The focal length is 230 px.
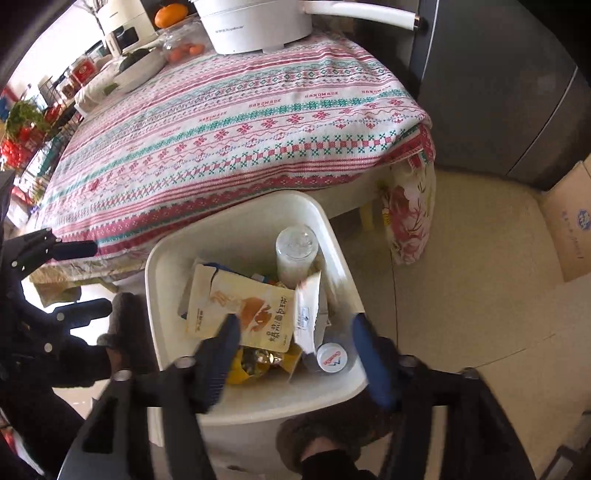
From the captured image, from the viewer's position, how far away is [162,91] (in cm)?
30.7

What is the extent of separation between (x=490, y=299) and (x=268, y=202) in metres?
0.56

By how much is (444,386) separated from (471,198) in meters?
0.64

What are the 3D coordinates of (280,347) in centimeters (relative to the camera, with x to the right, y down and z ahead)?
(-2.3, 12.1, 30.0)

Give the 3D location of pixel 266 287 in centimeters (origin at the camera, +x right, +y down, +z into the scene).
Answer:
(-4.0, 3.5, 28.8)

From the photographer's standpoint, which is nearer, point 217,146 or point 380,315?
point 217,146

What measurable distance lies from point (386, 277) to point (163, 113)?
0.53 metres

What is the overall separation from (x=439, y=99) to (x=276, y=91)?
12.56 inches

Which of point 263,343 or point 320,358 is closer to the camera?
point 320,358

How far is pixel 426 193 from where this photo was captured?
0.26 m

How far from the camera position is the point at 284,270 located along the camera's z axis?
29.5 cm

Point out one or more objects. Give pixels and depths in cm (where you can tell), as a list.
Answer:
- white bin (177, 240): 24.7 cm
- white appliance (258, 26)
- blurred white labelled pack (308, 310)
- white-capped bottle (331, 356): 21.9 cm
- table (221, 140): 21.6 cm
- cream snack wrapper (243, 306): 28.3 cm

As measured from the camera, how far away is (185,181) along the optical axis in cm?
19.9

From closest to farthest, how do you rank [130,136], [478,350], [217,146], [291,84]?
[217,146] → [291,84] → [130,136] → [478,350]

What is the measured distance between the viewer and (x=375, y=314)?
1.446 ft

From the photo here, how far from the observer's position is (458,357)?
1.265ft

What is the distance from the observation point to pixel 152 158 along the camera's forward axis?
231mm

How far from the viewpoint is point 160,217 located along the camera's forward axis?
0.695 ft
